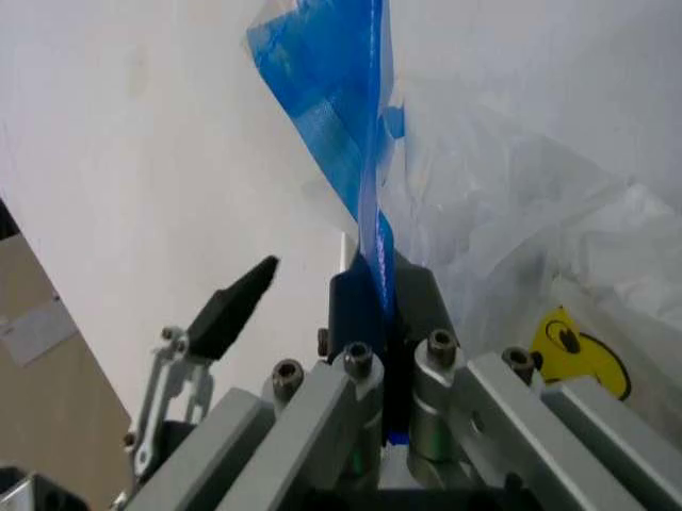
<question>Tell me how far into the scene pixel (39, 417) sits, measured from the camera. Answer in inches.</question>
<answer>67.2 in.</answer>
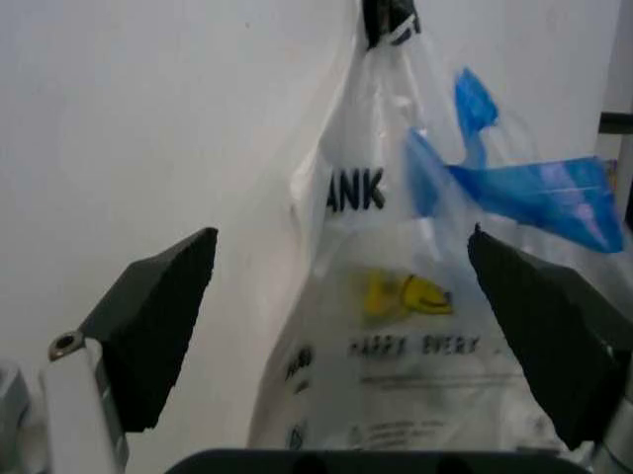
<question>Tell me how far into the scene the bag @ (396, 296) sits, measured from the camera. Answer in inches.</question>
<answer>13.8 in.</answer>
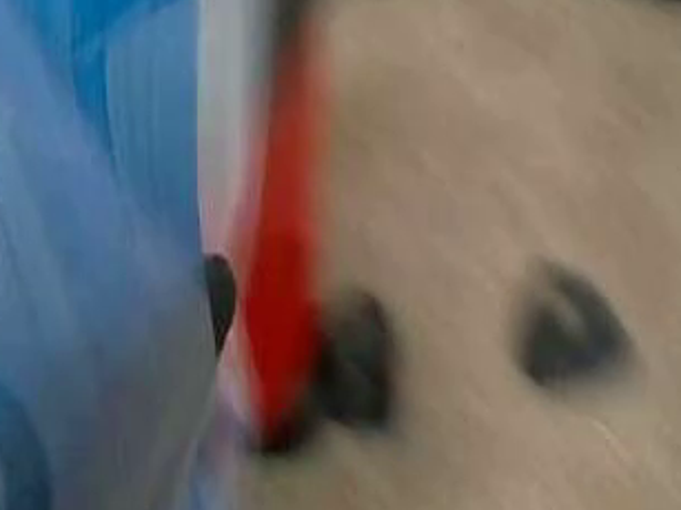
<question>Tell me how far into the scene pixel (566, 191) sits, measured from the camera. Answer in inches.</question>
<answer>17.4 in.</answer>
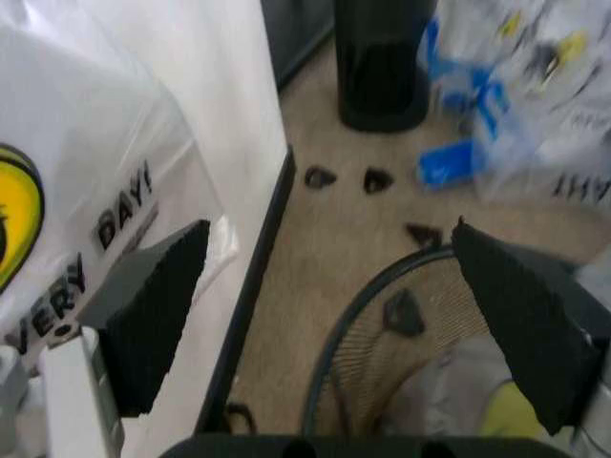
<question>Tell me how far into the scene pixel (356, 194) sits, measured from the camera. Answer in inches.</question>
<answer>25.9 in.</answer>
